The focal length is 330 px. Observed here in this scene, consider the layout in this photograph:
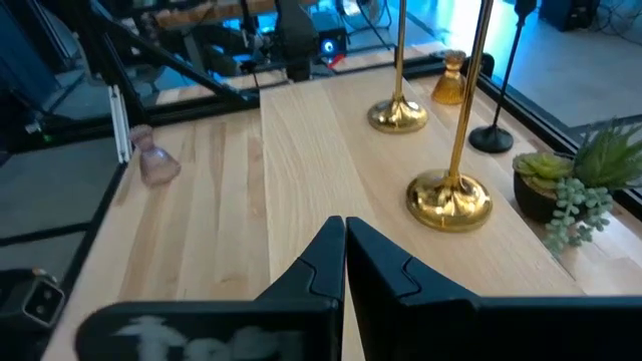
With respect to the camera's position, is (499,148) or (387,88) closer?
(387,88)

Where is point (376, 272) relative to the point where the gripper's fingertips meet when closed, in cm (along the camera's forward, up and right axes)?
(-3.8, -0.2, 0.2)

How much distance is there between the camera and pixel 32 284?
14.49 inches

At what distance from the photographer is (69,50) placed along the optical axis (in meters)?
3.464

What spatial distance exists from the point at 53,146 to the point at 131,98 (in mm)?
224

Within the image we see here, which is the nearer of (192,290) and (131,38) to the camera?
(192,290)

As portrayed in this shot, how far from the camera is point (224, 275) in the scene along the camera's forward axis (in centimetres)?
41.2

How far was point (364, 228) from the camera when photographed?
0.309ft

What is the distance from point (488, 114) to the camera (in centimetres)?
60.7

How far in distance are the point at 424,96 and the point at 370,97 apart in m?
0.320

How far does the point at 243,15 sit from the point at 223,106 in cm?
102.8

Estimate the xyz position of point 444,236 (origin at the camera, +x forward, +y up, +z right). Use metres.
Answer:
(0.243, -0.043, 0.093)

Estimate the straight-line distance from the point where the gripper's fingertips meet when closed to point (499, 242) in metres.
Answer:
0.175

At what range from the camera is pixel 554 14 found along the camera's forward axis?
9.613 ft

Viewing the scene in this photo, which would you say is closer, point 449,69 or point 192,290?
point 192,290

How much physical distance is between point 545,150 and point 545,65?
2.510m

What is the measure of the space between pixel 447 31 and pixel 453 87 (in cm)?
293.3

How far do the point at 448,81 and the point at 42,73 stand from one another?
3.744m

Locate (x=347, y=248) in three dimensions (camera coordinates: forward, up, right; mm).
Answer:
(90, -19, 8)

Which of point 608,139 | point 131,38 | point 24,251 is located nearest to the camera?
point 608,139

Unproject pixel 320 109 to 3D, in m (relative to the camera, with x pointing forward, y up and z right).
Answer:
(0.403, 0.084, 0.001)

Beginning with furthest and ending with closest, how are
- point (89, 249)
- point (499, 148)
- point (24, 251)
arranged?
1. point (24, 251)
2. point (499, 148)
3. point (89, 249)

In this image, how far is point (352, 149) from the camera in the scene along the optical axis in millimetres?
336

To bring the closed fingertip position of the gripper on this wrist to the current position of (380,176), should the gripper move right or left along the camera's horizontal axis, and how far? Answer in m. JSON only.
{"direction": "right", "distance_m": 0.045}

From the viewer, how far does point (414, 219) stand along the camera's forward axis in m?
0.259

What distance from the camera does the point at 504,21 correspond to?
10.535ft

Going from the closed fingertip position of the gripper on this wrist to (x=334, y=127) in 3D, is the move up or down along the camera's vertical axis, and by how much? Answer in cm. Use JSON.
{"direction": "up", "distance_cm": 7.5}
